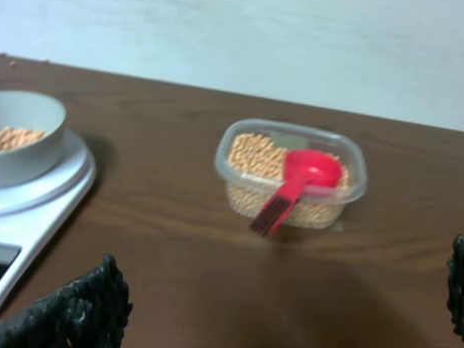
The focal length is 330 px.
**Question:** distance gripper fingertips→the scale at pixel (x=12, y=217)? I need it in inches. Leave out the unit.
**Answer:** 12.2

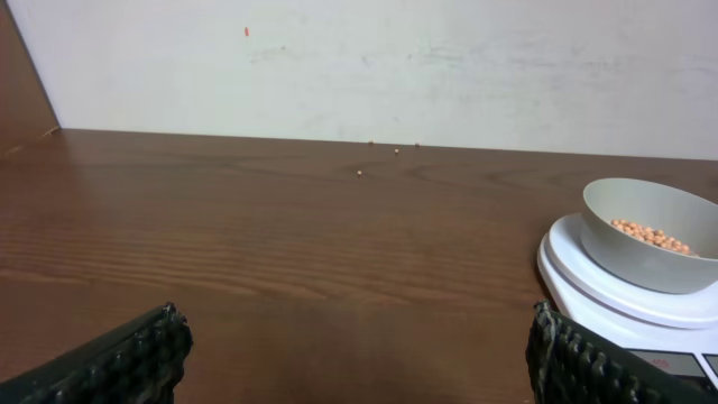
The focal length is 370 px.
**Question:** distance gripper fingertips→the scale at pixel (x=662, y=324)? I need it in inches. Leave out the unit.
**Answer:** 11.5

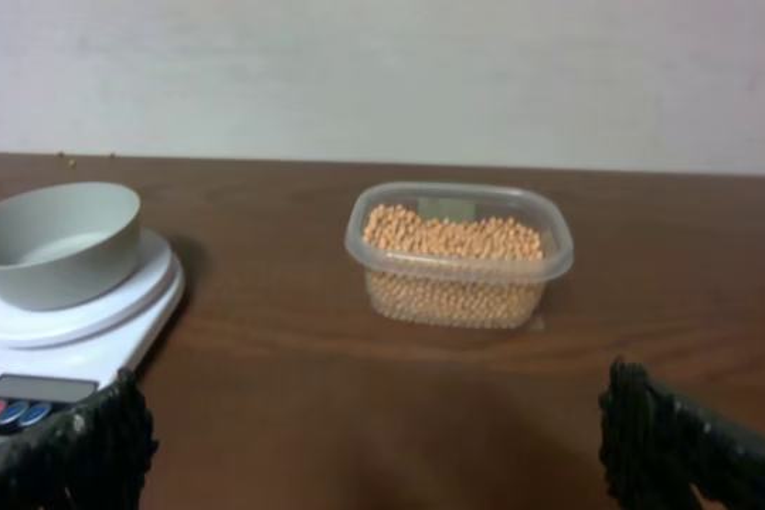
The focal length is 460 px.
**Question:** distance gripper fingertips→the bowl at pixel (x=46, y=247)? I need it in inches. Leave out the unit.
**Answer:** 14.8

